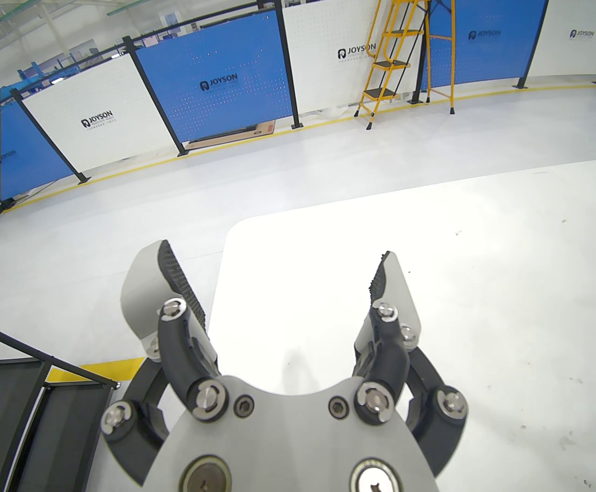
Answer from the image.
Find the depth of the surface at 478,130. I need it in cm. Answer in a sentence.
The distance from the camera to the surface at 478,130 is 186cm.
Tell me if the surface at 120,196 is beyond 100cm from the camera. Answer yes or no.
yes
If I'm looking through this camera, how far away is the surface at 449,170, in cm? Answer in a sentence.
The depth of the surface at 449,170 is 155cm.
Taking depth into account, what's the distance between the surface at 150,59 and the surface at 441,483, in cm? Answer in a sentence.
As the crow flies, the surface at 150,59 to the surface at 441,483 is 301cm.
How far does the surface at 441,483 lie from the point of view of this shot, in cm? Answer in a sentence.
Relative to the camera, the surface at 441,483 sits at a depth of 17cm.
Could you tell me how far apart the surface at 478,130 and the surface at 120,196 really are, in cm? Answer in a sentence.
From the surface at 478,130 to the surface at 120,196 it is 348cm.
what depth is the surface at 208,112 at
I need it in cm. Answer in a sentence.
The surface at 208,112 has a depth from the camera of 231cm.
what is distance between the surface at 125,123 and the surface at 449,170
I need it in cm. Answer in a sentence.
A straight line from the surface at 125,123 to the surface at 449,170 would be 308cm long.
